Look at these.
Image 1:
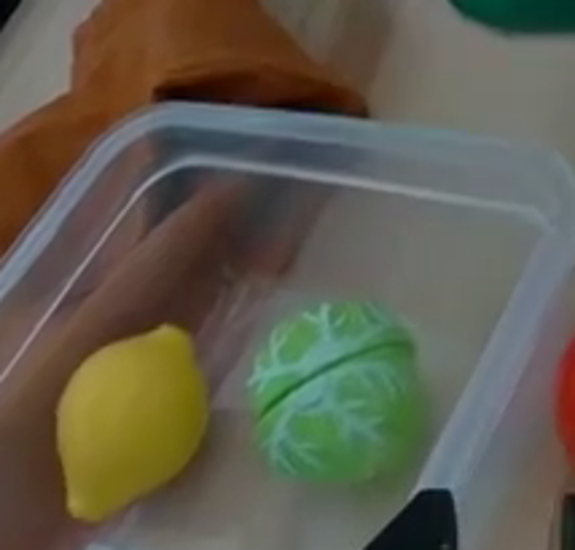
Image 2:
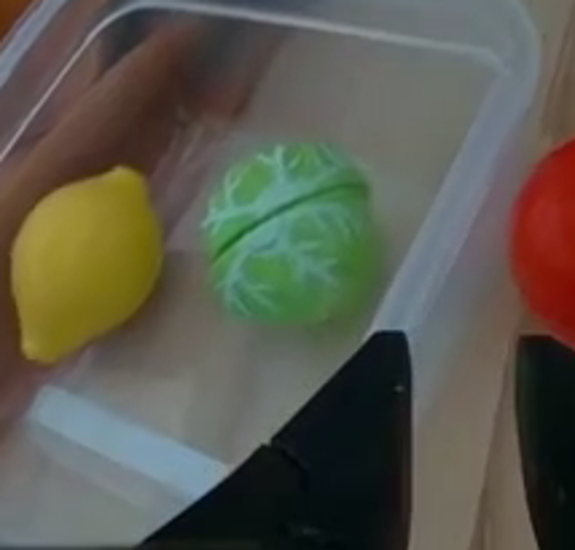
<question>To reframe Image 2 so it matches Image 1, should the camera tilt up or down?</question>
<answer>up</answer>
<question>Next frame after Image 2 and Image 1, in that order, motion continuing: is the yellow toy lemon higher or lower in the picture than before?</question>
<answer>lower</answer>
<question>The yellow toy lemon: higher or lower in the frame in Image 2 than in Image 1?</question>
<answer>higher</answer>
